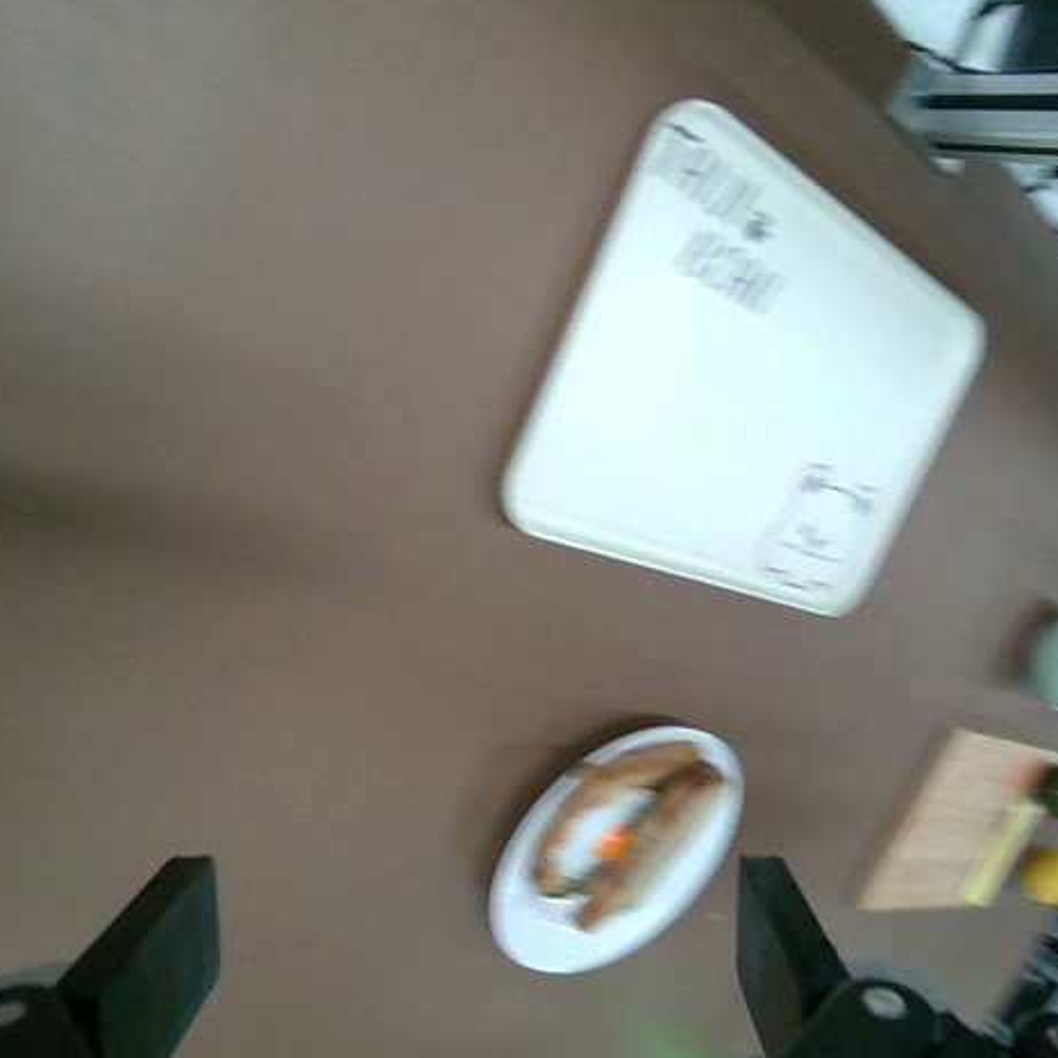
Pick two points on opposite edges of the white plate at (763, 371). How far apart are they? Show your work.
Actual size ≈ 27.0 cm
Opposite edges: (676, 572), (834, 198)
Size in the image = √((834 - 676)² + (572 - 198)²) = 406 px
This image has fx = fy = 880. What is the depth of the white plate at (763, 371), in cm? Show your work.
Depth = focal length × actual size / size in the image = 880 × 27.0 / 406 = 58.5 cm
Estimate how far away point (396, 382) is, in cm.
45.9
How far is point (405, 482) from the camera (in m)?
0.485
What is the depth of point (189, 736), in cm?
47.3
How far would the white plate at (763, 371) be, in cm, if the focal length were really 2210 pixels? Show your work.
Depth = focal length × actual size / size in the image = 2210 × 27.0 / 406 = 147.0 cm
